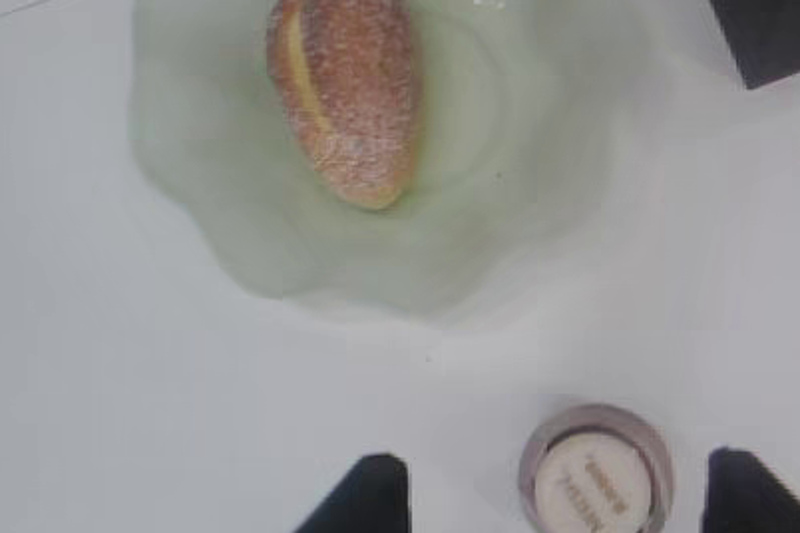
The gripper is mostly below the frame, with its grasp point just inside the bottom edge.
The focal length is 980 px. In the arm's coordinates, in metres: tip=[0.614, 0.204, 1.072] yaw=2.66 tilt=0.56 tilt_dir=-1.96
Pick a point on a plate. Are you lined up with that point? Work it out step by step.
Plate: pixel (526, 18)
Going straight down, the gripper lands at: (578, 487)
Gap right in the picture ~ -0.027 m
Gap up in the picture ~ 0.210 m
Picture right, in the arm's axes = (cos(yaw), sin(yaw)) = (cos(2.66), sin(2.66)) = (-0.886, 0.463)
Picture up, in the arm's axes = (-sin(yaw), cos(yaw)) = (-0.463, -0.886)
Move = gap right * picture right + gap up * picture up = -0.027 * (-0.886, 0.463) + 0.210 * (-0.463, -0.886) = (-0.073, -0.199) m
Target = tip + move = (0.614, 0.204) + (-0.073, -0.199) = (0.541, 0.005) m
Length of the move = sqrt((-0.073)**2 + (-0.199)**2) = 0.212 m
Lined up (within 0.02 m)? 0.212 >= 0.02, so no
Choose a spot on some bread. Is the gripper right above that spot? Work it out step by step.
Bread: pixel (345, 70)
Going straight down, the gripper lands at: (578, 487)
Gap right in the picture ~ -0.095 m
Gap up in the picture ~ 0.161 m
Picture right, in the arm's axes = (cos(yaw), sin(yaw)) = (cos(2.66), sin(2.66)) = (-0.886, 0.463)
Picture up, in the arm's axes = (-sin(yaw), cos(yaw)) = (-0.463, -0.886)
Move = gap right * picture right + gap up * picture up = -0.095 * (-0.886, 0.463) + 0.161 * (-0.463, -0.886) = (0.010, -0.187) m
Target = tip + move = (0.614, 0.204) + (0.010, -0.187) = (0.624, 0.017) m
Length of the move = sqrt(0.010**2 + (-0.187)**2) = 0.187 m
Lined up (within 0.02 m)? 0.187 >= 0.02, so no
